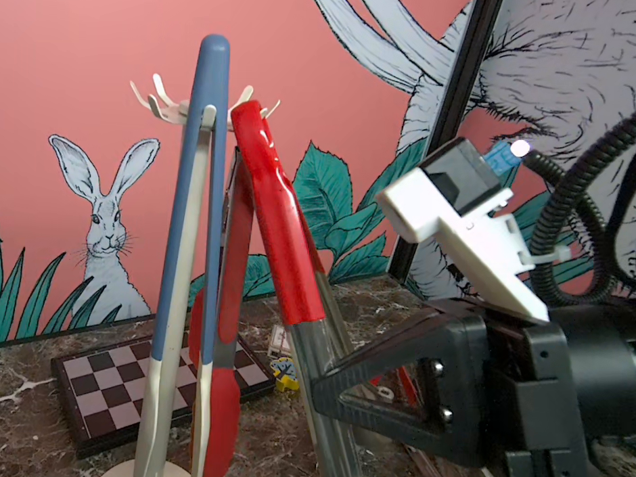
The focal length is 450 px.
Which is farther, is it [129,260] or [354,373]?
[129,260]

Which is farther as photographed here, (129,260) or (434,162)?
(129,260)

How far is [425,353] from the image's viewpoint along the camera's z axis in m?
0.25

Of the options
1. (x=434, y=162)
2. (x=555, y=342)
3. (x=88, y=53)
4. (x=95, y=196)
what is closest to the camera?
(x=555, y=342)

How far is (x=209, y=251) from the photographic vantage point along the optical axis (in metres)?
0.26

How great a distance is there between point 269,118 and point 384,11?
9.99 inches

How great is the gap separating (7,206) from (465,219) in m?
0.57

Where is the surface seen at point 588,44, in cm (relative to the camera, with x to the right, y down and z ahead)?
(38.0, -27.3, 84.1)

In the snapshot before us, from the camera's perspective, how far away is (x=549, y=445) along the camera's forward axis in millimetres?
219

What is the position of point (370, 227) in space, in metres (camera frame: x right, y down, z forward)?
(0.096, -0.022, 1.044)

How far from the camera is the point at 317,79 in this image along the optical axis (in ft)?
2.64

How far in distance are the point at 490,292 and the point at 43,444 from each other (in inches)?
19.40

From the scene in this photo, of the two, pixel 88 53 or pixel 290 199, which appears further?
pixel 88 53

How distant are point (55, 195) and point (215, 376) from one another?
43.3 cm

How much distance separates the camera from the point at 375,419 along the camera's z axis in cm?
25.4

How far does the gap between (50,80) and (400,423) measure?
545 mm

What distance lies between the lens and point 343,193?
0.95 m

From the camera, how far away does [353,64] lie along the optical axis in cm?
83.8

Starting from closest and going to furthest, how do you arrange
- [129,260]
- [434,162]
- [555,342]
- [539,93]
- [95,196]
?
1. [555,342]
2. [434,162]
3. [95,196]
4. [129,260]
5. [539,93]

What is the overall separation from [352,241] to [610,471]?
50.3cm

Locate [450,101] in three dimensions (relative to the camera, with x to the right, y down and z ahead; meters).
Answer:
(0.234, -0.247, 0.994)

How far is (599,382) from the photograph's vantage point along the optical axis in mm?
242

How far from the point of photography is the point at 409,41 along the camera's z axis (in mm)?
892
